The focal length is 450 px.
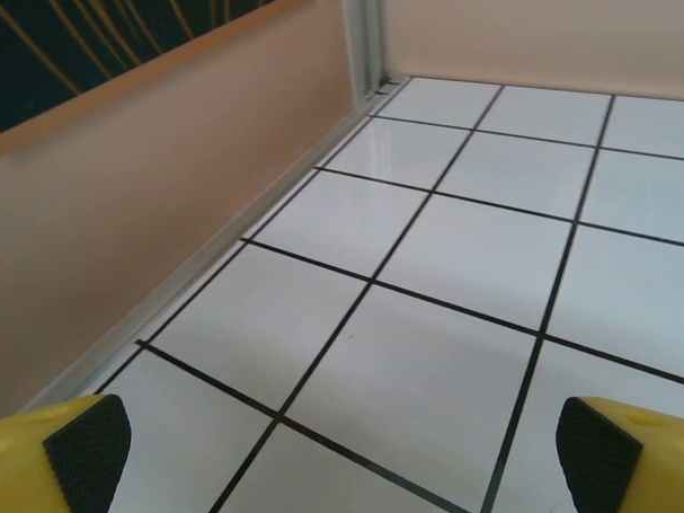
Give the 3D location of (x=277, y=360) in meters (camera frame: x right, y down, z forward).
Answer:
(-0.035, 0.056, 0.241)

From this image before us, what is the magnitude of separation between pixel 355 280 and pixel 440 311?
56 mm

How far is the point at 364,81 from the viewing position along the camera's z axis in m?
0.538

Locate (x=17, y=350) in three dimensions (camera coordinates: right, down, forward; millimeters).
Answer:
(-196, 56, 264)

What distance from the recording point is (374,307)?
0.856 ft

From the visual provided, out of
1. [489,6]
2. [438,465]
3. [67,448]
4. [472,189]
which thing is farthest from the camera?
[489,6]

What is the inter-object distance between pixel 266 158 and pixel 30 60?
0.205m

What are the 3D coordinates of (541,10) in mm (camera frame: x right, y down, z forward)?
(194, -239, 432)

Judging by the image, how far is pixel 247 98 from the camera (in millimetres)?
389

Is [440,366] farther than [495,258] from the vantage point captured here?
No

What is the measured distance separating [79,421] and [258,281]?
8.33 inches

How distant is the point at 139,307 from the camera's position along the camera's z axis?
1.073ft

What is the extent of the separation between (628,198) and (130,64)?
348 mm

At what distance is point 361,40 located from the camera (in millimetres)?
510

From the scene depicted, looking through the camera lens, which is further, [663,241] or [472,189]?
[472,189]

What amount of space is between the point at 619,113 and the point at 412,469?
35.7 centimetres

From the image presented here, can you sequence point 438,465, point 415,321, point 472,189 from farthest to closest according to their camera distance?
point 472,189
point 415,321
point 438,465

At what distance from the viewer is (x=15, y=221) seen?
0.253 metres

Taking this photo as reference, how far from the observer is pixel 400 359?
233 millimetres

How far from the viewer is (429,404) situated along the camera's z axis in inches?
8.35

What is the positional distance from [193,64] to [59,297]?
0.192 metres

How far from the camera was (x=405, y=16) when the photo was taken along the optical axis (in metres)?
0.500

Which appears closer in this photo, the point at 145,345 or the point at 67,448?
the point at 67,448
